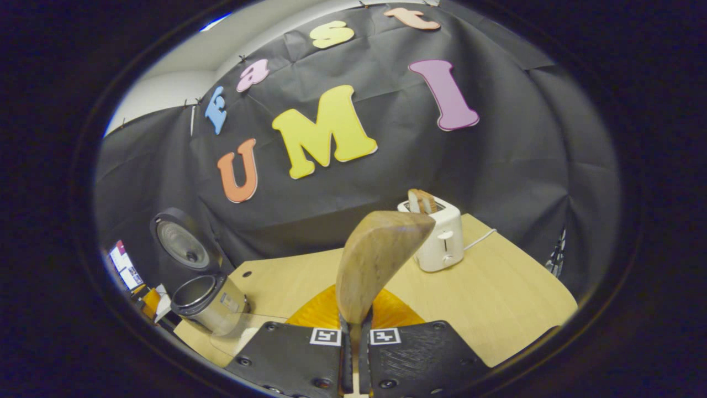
Q1. How much distance separates the camera from the spot at pixel x=415, y=294, in cm? Number only.
A1. 34

Q2. Work out how far the spot at pixel x=354, y=205 is from the camera's viewpoint. (Unit: cm) Number only.
A2. 63

Q3. Give an estimate of the distance between the spot at pixel x=354, y=205 and the spot at pixel x=415, y=294. (Unit: cm) Number only.
A3. 39

Q4. What's the 3D distance the spot at pixel x=353, y=314 to the spot at pixel x=392, y=266, in cm? Number only.
A4. 4

Q5. At what distance from the camera does the spot at pixel x=353, y=314 appear, in cm? Number only.
A5. 9

Q6. Which of the spot at pixel x=392, y=266 and the spot at pixel x=285, y=282 is at the front, depth-wise?
A6. spot at pixel x=392, y=266

